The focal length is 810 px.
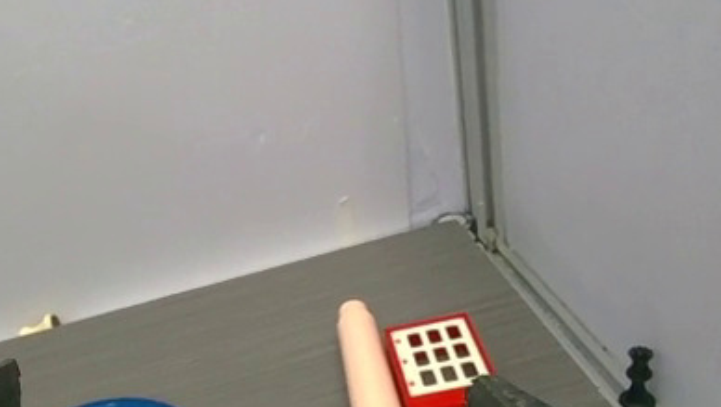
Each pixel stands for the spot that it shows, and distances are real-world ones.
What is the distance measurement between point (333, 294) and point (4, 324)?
32.8 cm

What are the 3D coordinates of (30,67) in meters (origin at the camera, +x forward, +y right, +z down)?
(0.666, -0.280, -0.116)

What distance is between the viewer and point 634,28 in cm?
53.6

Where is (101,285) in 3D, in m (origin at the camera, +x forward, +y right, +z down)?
(0.760, -0.255, 0.079)

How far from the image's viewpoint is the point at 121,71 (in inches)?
27.16

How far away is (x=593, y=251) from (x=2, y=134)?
50.2 centimetres

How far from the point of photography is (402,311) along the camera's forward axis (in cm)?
68.1

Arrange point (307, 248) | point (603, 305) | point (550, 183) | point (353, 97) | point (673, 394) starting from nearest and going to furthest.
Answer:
point (673, 394)
point (603, 305)
point (550, 183)
point (353, 97)
point (307, 248)

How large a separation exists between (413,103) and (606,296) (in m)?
0.256

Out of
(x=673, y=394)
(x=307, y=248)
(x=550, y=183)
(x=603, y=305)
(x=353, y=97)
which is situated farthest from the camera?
(x=307, y=248)

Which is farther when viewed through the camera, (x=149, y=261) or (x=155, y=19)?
(x=149, y=261)

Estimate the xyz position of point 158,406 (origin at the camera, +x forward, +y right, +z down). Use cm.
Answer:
(59.8, -15.7, 15.7)

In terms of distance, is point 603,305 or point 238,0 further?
point 238,0

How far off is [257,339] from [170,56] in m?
0.255

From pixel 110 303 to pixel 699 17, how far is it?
0.557 metres

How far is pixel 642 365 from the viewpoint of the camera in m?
0.591

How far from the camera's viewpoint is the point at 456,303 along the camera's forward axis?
681 millimetres

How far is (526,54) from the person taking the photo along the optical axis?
0.684 m

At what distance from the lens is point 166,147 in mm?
725

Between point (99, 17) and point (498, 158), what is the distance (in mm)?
380

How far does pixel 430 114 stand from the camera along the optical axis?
787mm

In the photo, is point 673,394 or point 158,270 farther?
point 158,270

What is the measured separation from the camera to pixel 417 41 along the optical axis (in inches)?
29.71
